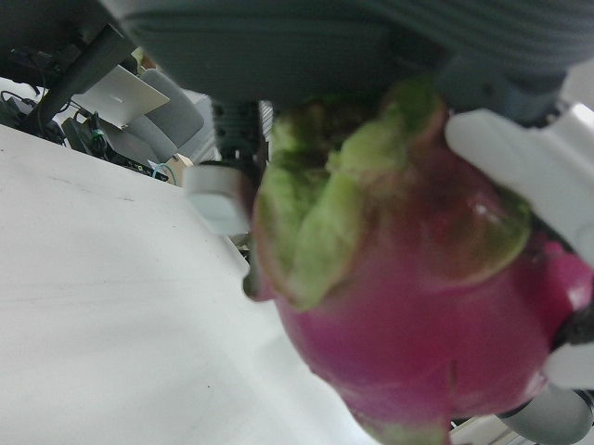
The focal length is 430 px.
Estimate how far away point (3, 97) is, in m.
0.94
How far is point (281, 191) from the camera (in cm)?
10.0
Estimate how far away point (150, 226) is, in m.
1.00
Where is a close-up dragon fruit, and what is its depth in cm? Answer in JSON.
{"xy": [415, 283], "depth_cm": 9.5}
